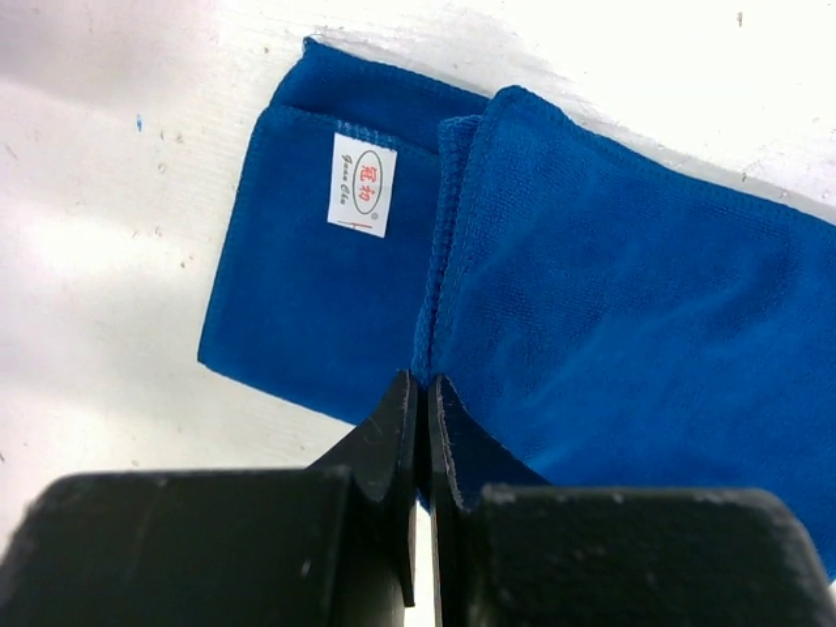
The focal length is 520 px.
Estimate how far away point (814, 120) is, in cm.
17.9
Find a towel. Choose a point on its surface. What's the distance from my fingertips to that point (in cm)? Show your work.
Where the fingertips would meet: pixel (423, 383), depth ≈ 14.9 cm
Towel: pixel (315, 303), depth ≈ 23.5 cm
Forward = object depth − fingertip depth = 23.5 − 14.9 = 8.6 cm
Right of the fingertips ≈ -5.0 cm
Down from the fingertips ≈ -2.6 cm
Distance = √(forward² + right² + down²) = √(8.6² + (-5.0)² + (-2.6)²) = 10.3 cm
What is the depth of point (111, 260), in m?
0.25
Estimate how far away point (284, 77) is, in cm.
19.7
